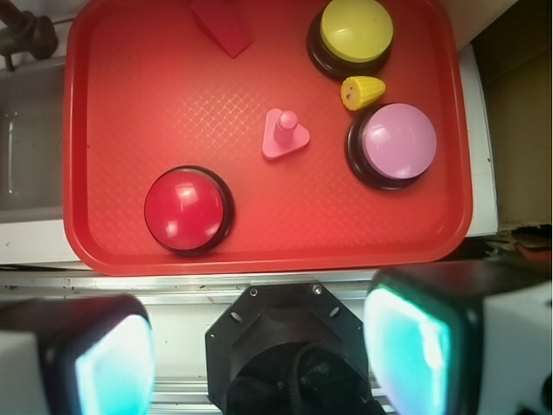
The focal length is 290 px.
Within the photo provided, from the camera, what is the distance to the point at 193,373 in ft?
0.92

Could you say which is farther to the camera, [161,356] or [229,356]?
[161,356]

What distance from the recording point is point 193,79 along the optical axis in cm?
29.3

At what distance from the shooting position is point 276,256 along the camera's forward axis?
0.921ft

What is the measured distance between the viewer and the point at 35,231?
0.955 feet

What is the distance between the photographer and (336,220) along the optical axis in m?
0.29

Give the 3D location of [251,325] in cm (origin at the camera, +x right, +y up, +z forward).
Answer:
(-1.0, -10.1, 25.2)

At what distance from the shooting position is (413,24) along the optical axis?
0.30m

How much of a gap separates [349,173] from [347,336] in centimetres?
15.7

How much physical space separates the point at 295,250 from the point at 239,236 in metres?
0.06

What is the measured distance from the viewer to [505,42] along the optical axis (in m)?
0.28

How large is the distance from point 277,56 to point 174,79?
0.11 m

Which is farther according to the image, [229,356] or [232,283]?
[232,283]

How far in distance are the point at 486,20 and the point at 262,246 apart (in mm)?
322

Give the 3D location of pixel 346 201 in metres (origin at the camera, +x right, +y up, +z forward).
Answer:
(0.086, 0.011, 0.291)

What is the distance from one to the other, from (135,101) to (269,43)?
0.506 feet

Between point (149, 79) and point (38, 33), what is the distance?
5.48 inches

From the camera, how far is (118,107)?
0.29 meters

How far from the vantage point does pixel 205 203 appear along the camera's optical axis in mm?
256

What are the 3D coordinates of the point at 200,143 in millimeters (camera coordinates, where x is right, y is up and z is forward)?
(-64, 69, 291)
